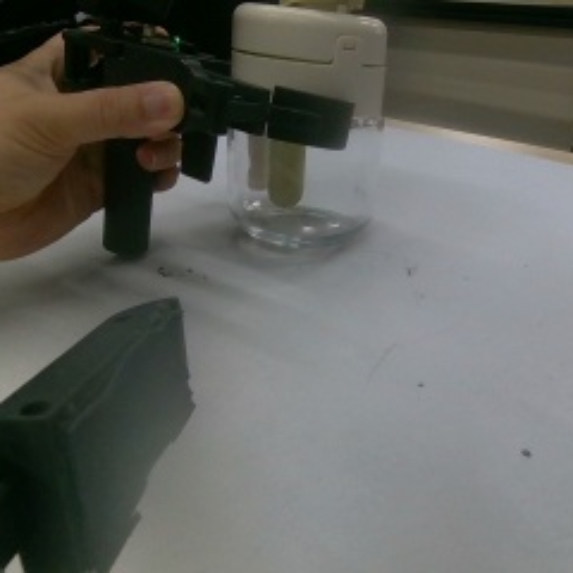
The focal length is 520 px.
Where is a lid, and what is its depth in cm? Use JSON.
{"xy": [285, 32], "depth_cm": 23.5}
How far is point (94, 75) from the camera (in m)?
0.22
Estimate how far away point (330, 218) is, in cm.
28.4
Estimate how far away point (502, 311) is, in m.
0.24
